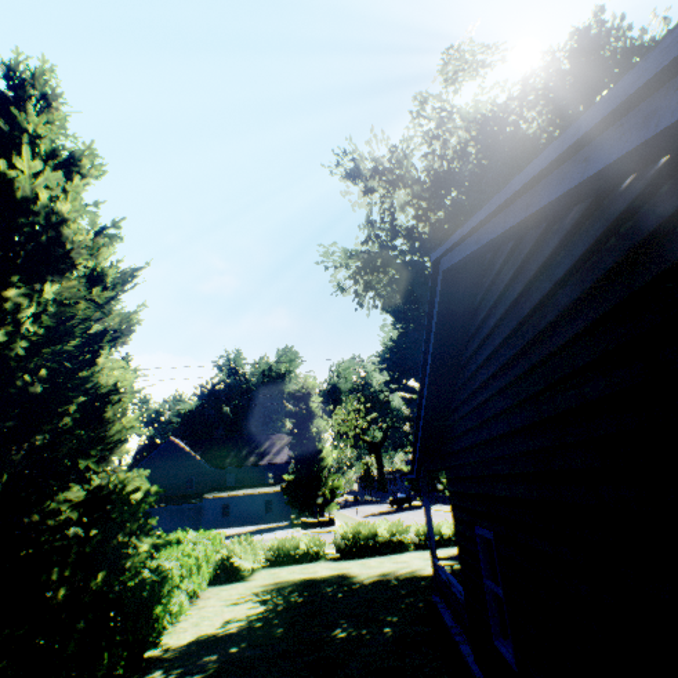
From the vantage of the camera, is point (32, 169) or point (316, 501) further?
point (316, 501)

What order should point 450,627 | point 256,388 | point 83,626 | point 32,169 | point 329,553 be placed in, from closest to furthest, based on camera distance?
point 83,626, point 32,169, point 450,627, point 329,553, point 256,388

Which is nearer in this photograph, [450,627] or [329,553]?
[450,627]

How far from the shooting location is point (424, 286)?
22.8 metres

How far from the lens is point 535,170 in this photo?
7.21 feet

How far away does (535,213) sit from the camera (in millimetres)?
2498

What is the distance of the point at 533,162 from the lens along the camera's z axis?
7.23 feet

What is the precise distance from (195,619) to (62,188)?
1240 centimetres

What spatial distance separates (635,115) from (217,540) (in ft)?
73.5

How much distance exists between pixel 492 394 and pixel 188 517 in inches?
2294

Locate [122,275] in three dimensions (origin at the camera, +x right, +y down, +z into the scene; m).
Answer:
(-7.14, -2.08, 14.64)

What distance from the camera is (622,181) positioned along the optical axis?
2.48 metres

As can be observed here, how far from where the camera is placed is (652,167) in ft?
7.33

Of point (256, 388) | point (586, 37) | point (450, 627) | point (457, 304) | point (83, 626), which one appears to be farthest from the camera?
point (256, 388)

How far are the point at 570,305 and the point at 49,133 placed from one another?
11.4 m

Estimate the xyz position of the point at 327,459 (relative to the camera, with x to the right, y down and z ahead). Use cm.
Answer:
(-115, 1363, 4987)

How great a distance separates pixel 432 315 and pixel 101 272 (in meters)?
11.3

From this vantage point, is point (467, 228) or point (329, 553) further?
point (329, 553)

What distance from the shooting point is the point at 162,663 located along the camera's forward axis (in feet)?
32.6

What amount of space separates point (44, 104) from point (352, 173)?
16.8 meters

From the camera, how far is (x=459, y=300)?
5.59 m

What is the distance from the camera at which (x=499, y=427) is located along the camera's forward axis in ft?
17.0

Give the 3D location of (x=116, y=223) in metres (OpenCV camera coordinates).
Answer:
(-5.80, -3.02, 11.60)
